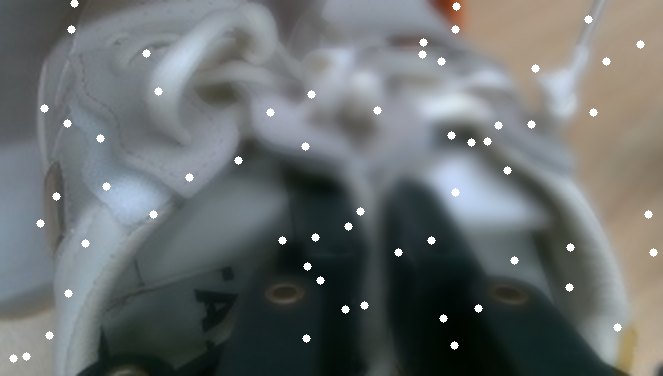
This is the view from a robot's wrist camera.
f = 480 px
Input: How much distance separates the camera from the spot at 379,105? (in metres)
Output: about 0.110 m
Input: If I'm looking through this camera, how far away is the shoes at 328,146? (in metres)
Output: about 0.097 m
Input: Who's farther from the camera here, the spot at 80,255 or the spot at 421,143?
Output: the spot at 421,143
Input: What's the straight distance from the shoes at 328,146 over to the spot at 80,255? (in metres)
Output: about 0.050 m
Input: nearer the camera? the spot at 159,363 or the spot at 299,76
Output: the spot at 159,363
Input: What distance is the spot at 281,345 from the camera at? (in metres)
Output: about 0.060 m
